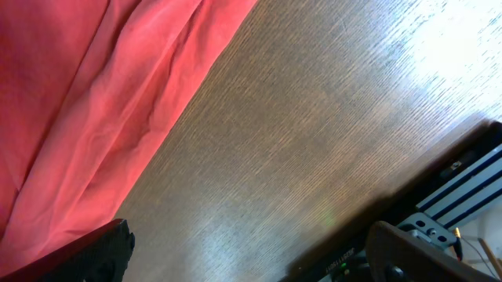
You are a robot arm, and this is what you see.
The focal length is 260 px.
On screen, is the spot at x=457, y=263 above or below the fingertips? The spot at x=457, y=263 appears below the fingertips in the shot.
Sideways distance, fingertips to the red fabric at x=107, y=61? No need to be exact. 11 cm to the left to line up with the red fabric.
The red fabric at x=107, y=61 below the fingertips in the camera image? No.
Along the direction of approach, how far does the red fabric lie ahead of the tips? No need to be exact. Approx. 13 cm.
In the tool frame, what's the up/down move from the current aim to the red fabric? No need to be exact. Looks like 5 cm up.
